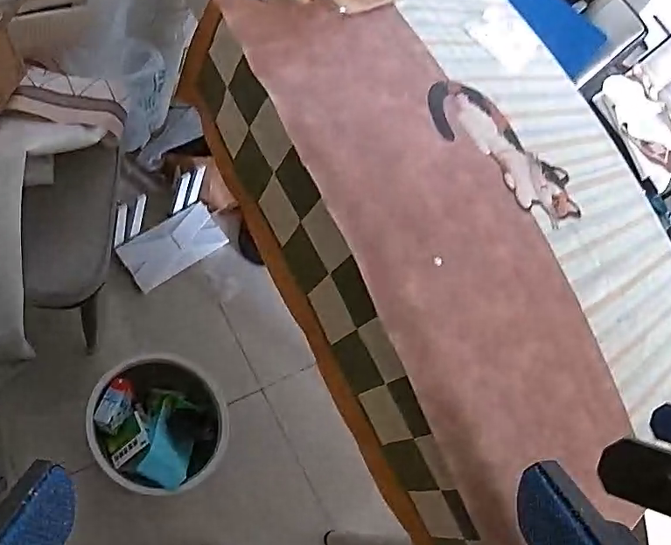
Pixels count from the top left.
**Question:** What is the distance between the camera and the spot at pixel x=511, y=294?
Options: 67.5 cm | 111.1 cm
**Answer:** 67.5 cm

**Question:** How far is it from the spot at pixel x=468, y=122 over to the spot at pixel x=613, y=75?
Options: 131.8 cm | 241.7 cm
**Answer:** 131.8 cm

**Question:** Find the distance between the spot at pixel x=468, y=122 and the camera.
Options: 219.8 cm | 47.0 cm | 78.6 cm | 131.5 cm
**Answer:** 78.6 cm

**Question:** Is the spot at pixel x=520, y=289 located more distant from the camera compared to the spot at pixel x=613, y=75?
Options: No | Yes
**Answer:** No

**Question:** The spot at pixel x=575, y=153 or the spot at pixel x=456, y=300: which one is farther away from the camera?
Options: the spot at pixel x=456, y=300 | the spot at pixel x=575, y=153
**Answer:** the spot at pixel x=575, y=153

**Question:** Find the depth of the spot at pixel x=419, y=276.
Options: 155.3 cm | 98.3 cm | 62.2 cm
**Answer:** 62.2 cm

